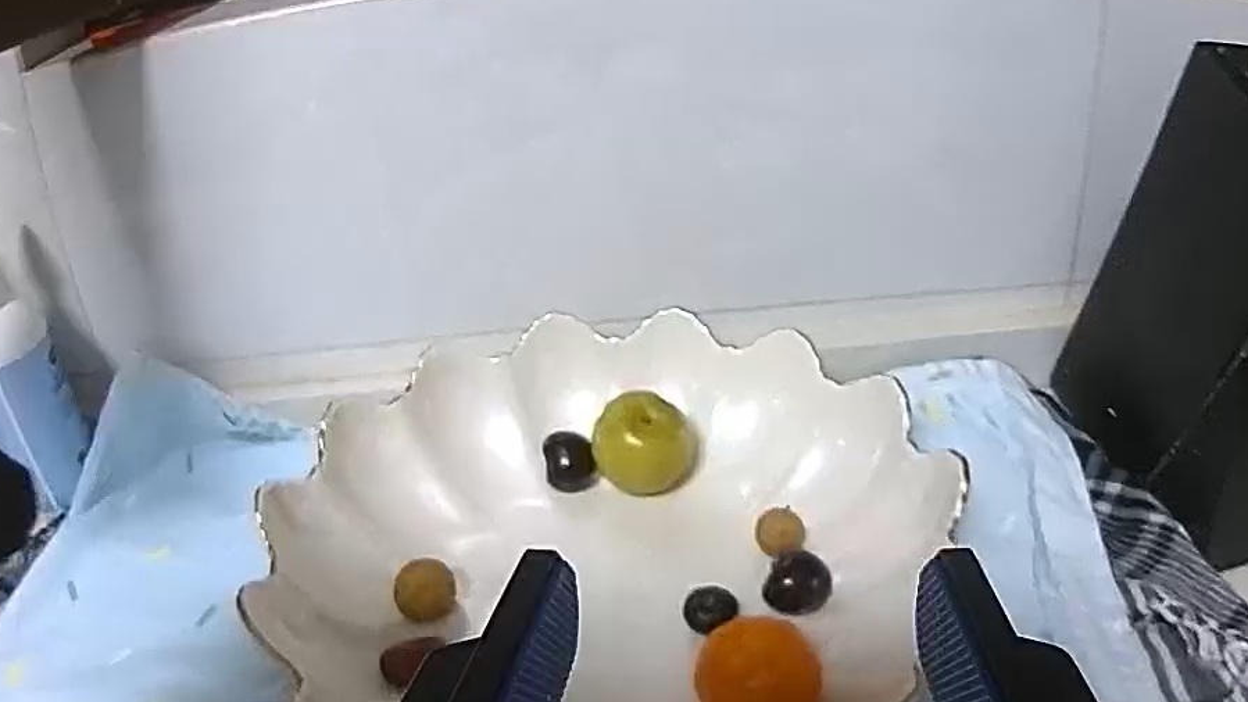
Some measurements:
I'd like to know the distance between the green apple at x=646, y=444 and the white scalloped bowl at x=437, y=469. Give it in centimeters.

~10.4 cm.

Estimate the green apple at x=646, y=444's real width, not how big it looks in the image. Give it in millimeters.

~49 mm.

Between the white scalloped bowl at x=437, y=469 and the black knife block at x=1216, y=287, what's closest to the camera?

The black knife block.

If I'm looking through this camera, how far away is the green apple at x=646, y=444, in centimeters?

~38.8 cm.

